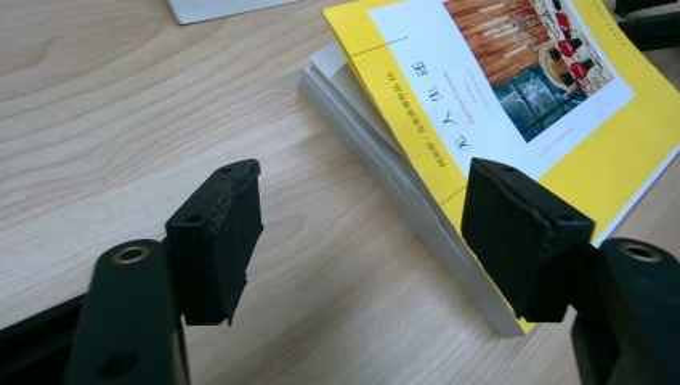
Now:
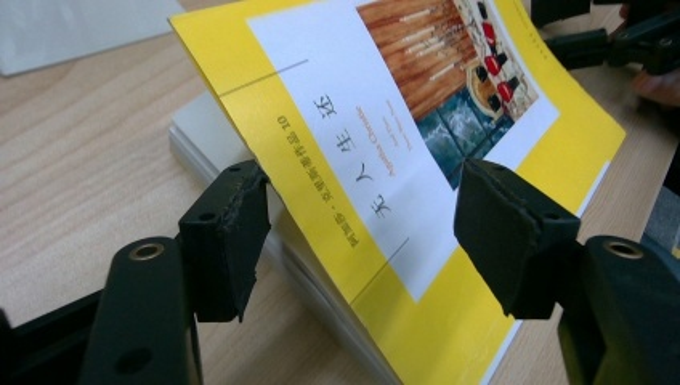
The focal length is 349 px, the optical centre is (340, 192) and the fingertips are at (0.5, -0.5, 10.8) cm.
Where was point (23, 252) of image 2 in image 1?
[199, 147]
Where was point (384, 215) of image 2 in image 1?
[465, 150]
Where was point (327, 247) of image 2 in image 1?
[422, 164]
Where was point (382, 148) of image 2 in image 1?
[463, 102]
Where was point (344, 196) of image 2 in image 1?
[433, 131]
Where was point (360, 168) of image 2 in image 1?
[446, 114]
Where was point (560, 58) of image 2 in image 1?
[639, 44]
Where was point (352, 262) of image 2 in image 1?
[440, 177]
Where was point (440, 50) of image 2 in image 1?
[514, 34]
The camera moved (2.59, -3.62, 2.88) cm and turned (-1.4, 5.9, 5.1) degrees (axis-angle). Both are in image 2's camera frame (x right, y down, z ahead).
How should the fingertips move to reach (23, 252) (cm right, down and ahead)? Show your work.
Match in image 1: (199, 147)
Lens distortion: small
With the camera's turn undone = (199, 147) rotated by (1.4, -5.9, -5.1) degrees = (151, 151)
Disparity in x = 151 - 23 = 128 px
Pixels from centre = 151 - 340 = -189 px
Depth = (focal length * move right - pixels from centre * move ahead) / disparity = (349 * 2.59 - (-189) * 2.88) / 128 = (903.91 - (-544.32)) / 128 = 1448.23 / 128 = 11.3 cm
Right of the camera = (x - centre x) * depth / focal length = (23 - 340) * 11.3 / 349 = -10.3 cm
Down from the camera = (y - centre y) * depth / focal length = (252 - 192) * 11.3 / 349 = 1.9 cm
Offset = (right, down, depth) - fingertips = (-10.3, 1.9, 11.3) - (0.5, -0.5, 10.8) = (-10.8, 2.4, 0.5) cm
If I closed now, would that point be between the fingertips? no
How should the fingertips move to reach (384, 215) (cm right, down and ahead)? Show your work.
Match in image 1: (465, 150)
Lens distortion: small
With the camera's turn undone = (465, 150) rotated by (1.4, -5.9, -5.1) degrees = (422, 134)
Disparity in y = 134 - 215 = -81 px
Pixels from centre = 134 - 192 = -58 px
Depth = (focal length * move down - pixels from centre * move ahead) / disparity = (349 * (-3.62) - (-58) * 2.88) / (-81) = (-1263.38 - (-167.04)) / (-81) = -1096.34 / (-81) = 13.5 cm
Right of the camera = (x - centre x) * depth / focal length = (384 - 340) * 13.5 / 349 = 1.7 cm
Down from the camera = (y - centre y) * depth / focal length = (215 - 192) * 13.5 / 349 = 0.9 cm
Offset = (right, down, depth) - fingertips = (1.7, 0.9, 13.5) - (0.5, -0.5, 10.8) = (1.2, 1.4, 2.7) cm
If I closed now, would that point be between the fingertips? no
